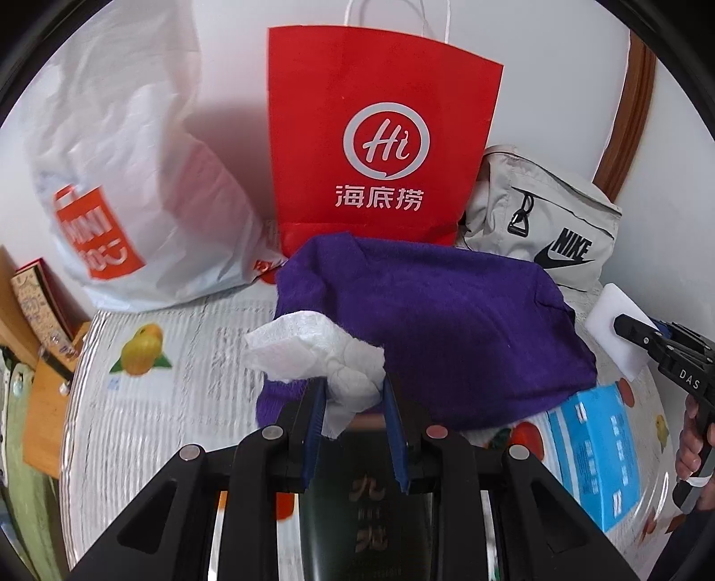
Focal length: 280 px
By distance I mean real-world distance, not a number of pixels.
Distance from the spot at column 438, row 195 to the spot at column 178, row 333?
0.325 m
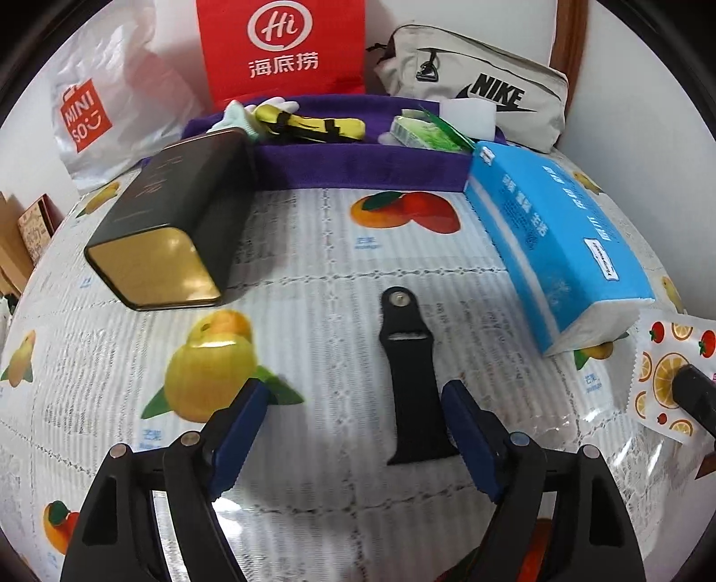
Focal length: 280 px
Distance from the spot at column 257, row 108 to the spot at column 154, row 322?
0.202 m
